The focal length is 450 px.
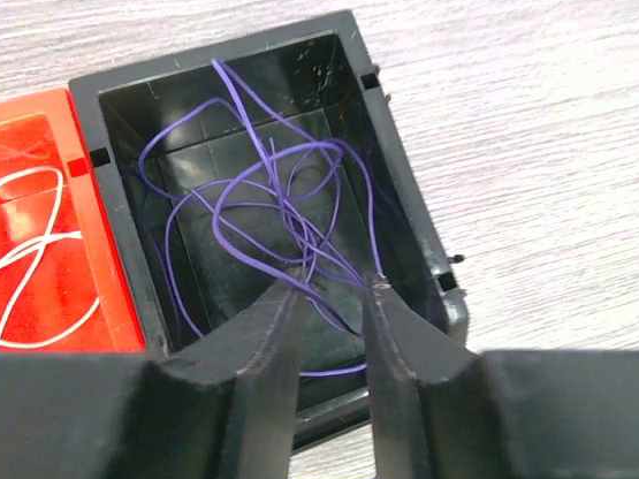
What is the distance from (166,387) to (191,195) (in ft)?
0.719

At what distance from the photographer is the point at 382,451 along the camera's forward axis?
0.269ft

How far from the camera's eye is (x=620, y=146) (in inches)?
10.84

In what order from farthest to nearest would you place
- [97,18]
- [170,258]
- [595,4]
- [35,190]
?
[595,4], [97,18], [35,190], [170,258]

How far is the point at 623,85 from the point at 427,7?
138 mm

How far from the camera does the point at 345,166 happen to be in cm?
24.9

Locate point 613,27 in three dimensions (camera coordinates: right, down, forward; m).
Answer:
(0.196, -0.142, 0.287)

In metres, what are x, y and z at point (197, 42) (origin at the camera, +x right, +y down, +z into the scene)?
(-0.073, -0.118, 0.268)

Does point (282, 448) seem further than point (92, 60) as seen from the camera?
No

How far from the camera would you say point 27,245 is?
241 mm

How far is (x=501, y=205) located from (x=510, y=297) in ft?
0.180

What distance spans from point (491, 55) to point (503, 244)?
0.397 ft

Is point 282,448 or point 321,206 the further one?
point 321,206

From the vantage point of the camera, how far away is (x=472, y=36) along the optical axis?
279 millimetres

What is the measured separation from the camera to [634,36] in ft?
0.942

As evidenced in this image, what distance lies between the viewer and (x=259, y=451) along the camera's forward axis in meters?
0.072

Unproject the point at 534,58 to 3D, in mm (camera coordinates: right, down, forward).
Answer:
(139, -117, 280)

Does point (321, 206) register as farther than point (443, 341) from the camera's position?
Yes

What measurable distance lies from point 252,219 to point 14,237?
125 mm

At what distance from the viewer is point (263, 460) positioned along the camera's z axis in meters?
0.074

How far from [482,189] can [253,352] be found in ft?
0.725

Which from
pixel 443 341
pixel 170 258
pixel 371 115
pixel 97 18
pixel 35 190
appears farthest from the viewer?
pixel 97 18

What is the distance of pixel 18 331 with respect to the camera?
9.33 inches
